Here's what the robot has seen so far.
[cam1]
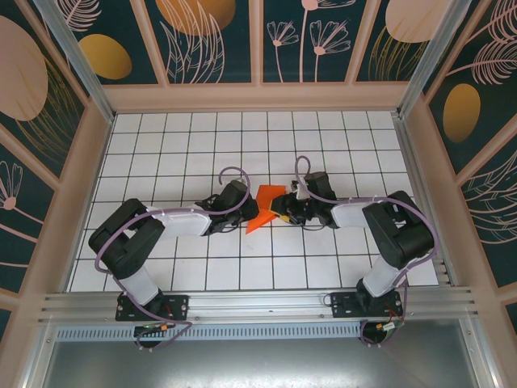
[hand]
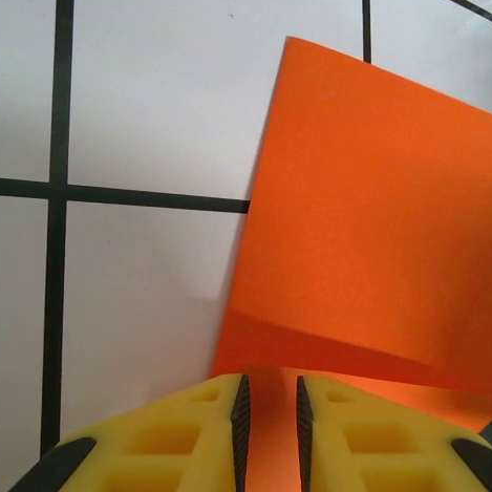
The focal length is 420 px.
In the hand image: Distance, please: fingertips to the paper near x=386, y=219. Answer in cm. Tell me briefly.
Distance from the fingertips to the paper near x=386, y=219: 8.0cm.

